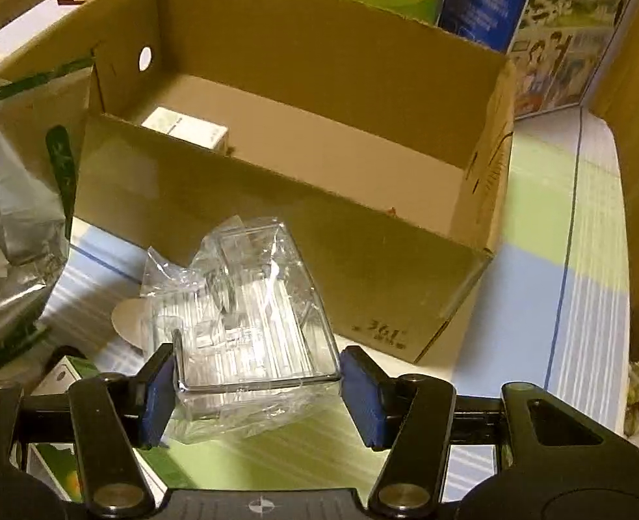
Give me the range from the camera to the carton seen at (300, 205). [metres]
0.235 m.

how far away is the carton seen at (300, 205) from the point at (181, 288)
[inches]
3.8 in.

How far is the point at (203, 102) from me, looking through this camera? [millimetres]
426 mm.

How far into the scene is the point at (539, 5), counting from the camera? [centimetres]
34.6 cm.

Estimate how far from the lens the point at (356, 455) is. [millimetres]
275 mm.

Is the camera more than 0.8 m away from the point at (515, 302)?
No.

